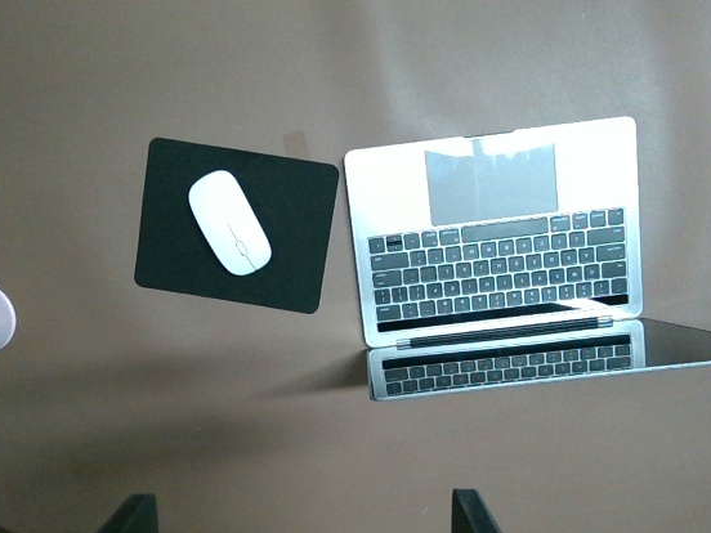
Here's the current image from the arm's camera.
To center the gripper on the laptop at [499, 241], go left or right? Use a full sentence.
To grasp the laptop at [499, 241], the jaws have to slide right.
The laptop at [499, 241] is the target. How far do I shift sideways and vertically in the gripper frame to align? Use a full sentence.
Aligning the claw with the laptop at [499, 241] in the tool frame takes 18.0 centimetres to the right and 10.8 centimetres up.
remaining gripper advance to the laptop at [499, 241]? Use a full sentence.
The forward distance from the fingertips along the gripper's pointing direction to the laptop at [499, 241] is 37.7 centimetres.
